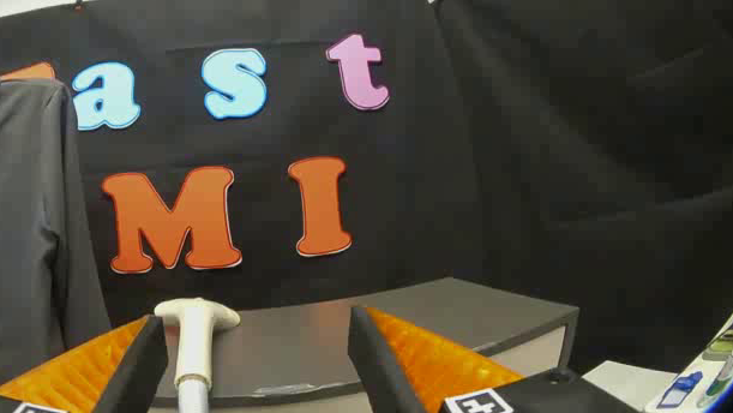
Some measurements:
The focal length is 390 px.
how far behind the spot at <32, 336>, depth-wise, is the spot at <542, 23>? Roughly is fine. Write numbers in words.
seventy centimetres

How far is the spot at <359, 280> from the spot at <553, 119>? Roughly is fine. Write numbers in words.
seventy-nine centimetres

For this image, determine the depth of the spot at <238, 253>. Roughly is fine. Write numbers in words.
one hundred six centimetres

